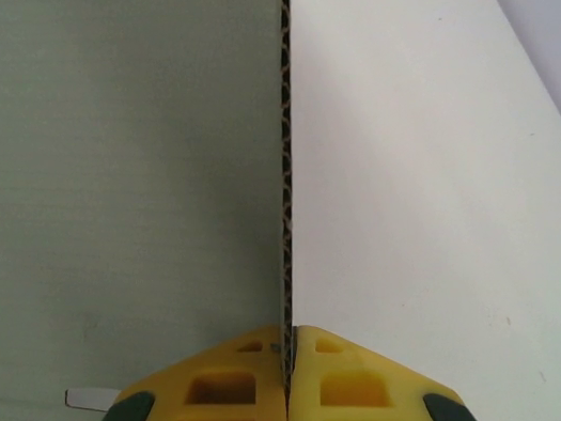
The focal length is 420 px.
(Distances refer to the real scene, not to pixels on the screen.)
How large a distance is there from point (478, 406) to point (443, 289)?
7.6 centimetres

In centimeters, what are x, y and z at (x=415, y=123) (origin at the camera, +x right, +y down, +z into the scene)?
(9.5, -6.1, 28.9)

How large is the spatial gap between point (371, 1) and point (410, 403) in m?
0.294

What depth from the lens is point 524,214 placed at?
34.0 cm

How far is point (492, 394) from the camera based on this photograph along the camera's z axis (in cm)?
27.3

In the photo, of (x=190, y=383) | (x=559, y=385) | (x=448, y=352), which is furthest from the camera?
(x=559, y=385)

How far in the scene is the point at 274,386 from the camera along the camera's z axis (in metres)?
0.068

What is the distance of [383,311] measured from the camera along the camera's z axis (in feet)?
0.783

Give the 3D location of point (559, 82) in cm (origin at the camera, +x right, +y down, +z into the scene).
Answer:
(28.4, -13.0, 41.1)

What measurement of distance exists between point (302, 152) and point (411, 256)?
97mm

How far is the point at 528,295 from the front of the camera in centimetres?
31.8

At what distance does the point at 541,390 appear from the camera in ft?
0.989

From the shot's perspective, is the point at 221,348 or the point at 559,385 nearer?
the point at 221,348

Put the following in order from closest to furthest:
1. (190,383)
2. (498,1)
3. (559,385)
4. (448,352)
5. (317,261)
(190,383)
(317,261)
(448,352)
(559,385)
(498,1)

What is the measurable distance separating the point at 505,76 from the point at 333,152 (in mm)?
238

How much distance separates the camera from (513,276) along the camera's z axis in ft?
1.027

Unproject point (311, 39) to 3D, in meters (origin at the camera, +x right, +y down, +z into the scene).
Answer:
(0.019, -0.106, 0.253)

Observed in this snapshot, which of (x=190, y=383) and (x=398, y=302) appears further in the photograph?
(x=398, y=302)

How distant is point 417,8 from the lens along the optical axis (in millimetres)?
321

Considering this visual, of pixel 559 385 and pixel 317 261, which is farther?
pixel 559 385

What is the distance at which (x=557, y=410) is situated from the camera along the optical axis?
307mm

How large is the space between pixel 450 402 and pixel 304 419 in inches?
0.88

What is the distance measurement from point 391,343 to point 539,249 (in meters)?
0.188
